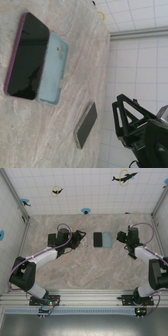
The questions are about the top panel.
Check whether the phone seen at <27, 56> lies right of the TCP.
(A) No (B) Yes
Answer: (A)
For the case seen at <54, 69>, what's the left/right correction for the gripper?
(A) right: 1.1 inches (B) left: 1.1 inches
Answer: (B)
